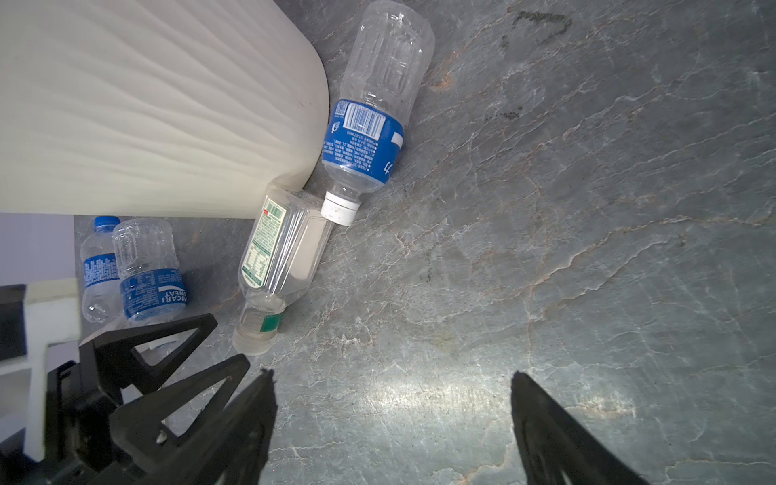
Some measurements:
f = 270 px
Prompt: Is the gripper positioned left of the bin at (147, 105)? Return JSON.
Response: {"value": false}

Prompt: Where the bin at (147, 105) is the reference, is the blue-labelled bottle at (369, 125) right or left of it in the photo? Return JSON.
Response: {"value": "right"}

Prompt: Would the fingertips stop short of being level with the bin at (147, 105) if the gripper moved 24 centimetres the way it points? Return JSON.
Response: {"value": false}

